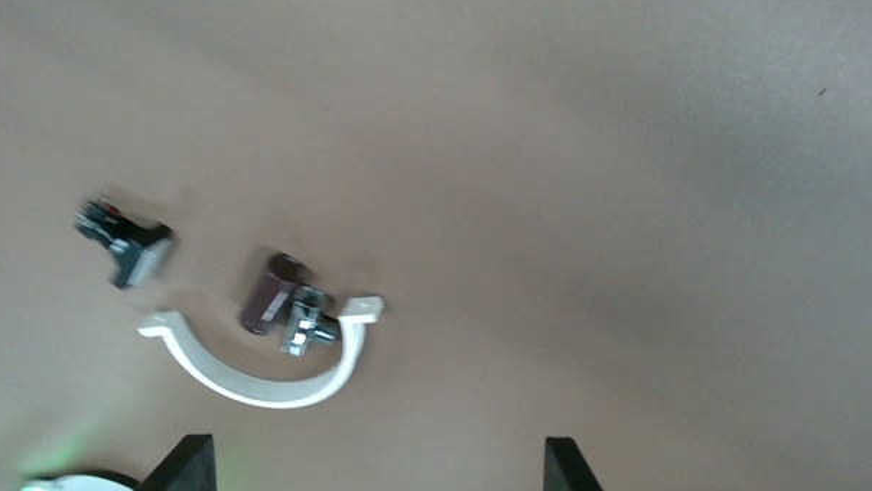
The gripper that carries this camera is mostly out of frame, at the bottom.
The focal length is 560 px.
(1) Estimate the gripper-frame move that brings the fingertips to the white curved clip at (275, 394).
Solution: 109 millimeters left, 83 millimeters down, 304 millimeters forward
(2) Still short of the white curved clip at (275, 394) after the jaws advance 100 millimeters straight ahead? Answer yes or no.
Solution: yes
